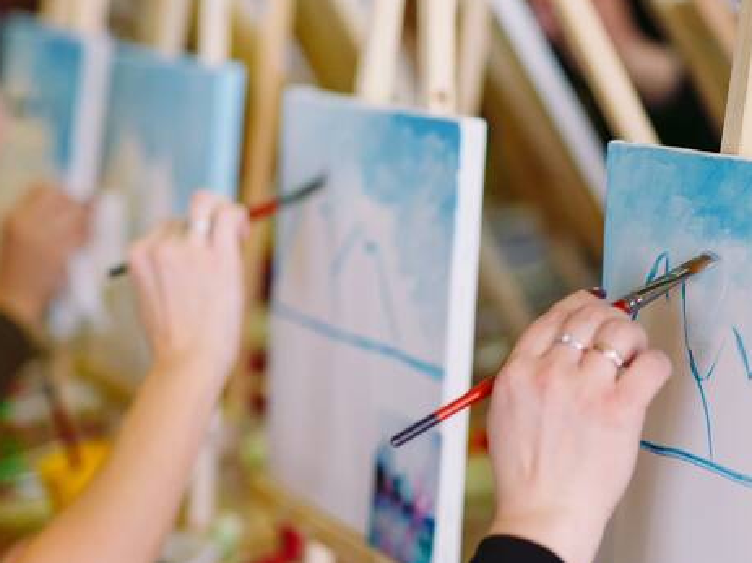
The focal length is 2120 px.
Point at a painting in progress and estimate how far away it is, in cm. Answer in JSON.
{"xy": [376, 318], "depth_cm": 145.9}
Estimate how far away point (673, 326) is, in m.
1.232
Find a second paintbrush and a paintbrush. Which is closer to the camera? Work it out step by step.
Second paintbrush: at (260, 210), depth ≈ 154.1 cm
Paintbrush: at (622, 305), depth ≈ 121.2 cm
Comparison: 121.2 < 154.1
Closer: paintbrush
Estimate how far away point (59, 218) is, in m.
1.879
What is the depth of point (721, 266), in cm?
119.5
